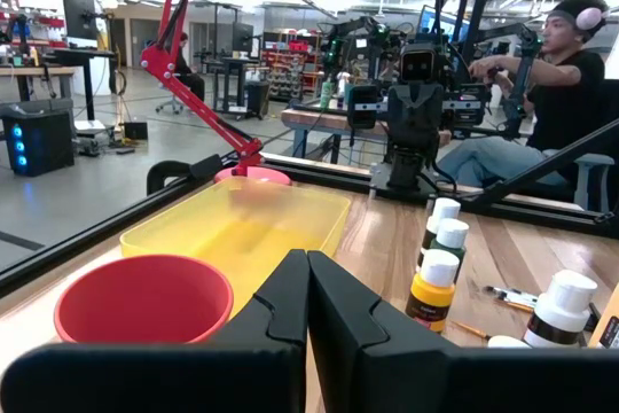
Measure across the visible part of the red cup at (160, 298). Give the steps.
Real span: about 8.8 cm
Opposite edges: (60, 298), (232, 298)
Span in pixels = 232 - 60 = 172 px
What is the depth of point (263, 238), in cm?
52.1
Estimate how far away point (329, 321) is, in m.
0.076
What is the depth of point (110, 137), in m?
4.030
